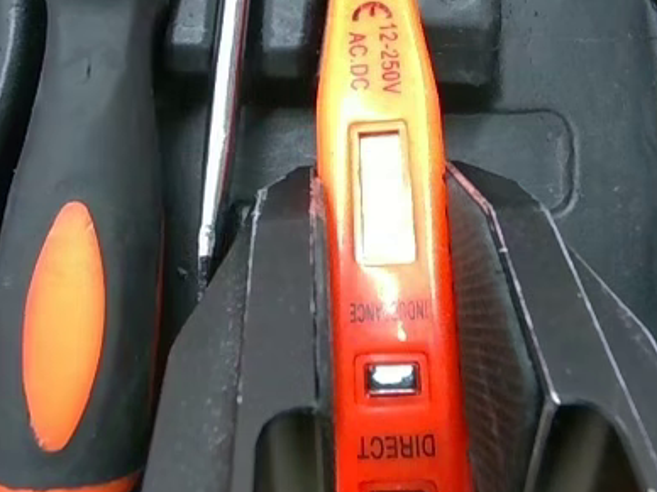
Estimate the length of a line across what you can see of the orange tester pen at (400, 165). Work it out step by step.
True span ≈ 1.8 cm
Edge pixels: (316, 169), (447, 163)
Apparent span = √((447 - 316)² + (169 - 163)²) = 131 px
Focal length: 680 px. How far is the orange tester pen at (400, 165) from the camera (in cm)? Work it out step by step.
Distance from the camera = focal length × true span / apparent span = 680 × 1.8 / 131 = 9.3 cm
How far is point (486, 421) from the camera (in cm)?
7.0
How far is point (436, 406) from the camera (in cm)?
7.9
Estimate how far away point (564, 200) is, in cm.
12.3
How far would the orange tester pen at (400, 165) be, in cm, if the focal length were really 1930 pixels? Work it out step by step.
Distance from the camera = focal length × true span / apparent span = 1930 × 1.8 / 131 = 26.5 cm
